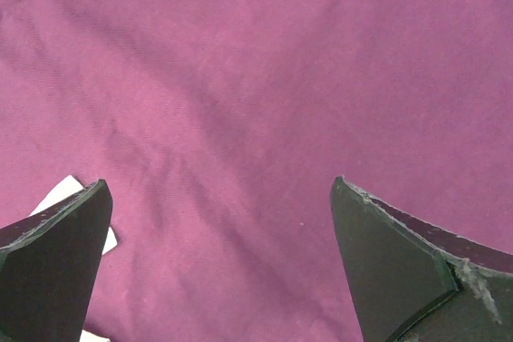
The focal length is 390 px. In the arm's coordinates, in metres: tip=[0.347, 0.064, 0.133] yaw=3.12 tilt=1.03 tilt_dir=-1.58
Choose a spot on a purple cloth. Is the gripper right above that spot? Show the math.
Purple cloth: pixel (216, 66)
Going straight down, the gripper lands at: (226, 194)
Error right in the picture ≈ -0.007 m
Error up in the picture ≈ 0.091 m
Picture right, in the arm's axes = (cos(yaw), sin(yaw)) = (cos(3.12), sin(3.12)) = (-1.000, 0.022)
Picture up, in the arm's axes = (-sin(yaw), cos(yaw)) = (-0.022, -1.000)
Move = error right · picture right + error up · picture up = -0.007 · (-1.000, 0.022) + 0.091 · (-0.022, -1.000) = (0.005, -0.091) m
Target = tip + move = (0.347, 0.064) + (0.005, -0.091) = (0.352, -0.027) m
Length of the move = √(0.005² + (-0.091)²) = 0.091 m
Lined up (within 0.02 m)? 0.091 ≥ 0.02, so no
